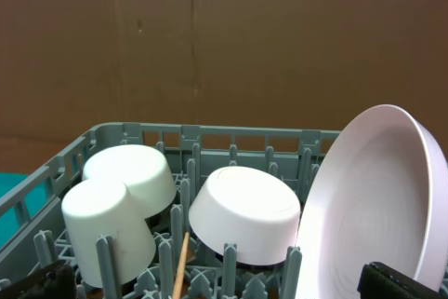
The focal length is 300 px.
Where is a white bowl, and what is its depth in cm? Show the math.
Position in the image: (245, 206)
Opposite edges: (200, 192), (295, 239)
Span in the image = √((295 − 200)² + (239 − 192)²) = 106 px
Real span ≈ 10.2 cm
Distance = focal length × real span / span in the image = 300 × 10.2 / 106 = 28.9 cm
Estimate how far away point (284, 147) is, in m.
0.498
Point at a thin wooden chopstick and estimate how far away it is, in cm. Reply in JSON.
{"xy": [177, 279], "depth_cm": 25.7}
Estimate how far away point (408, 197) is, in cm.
20.6
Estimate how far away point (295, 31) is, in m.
0.531
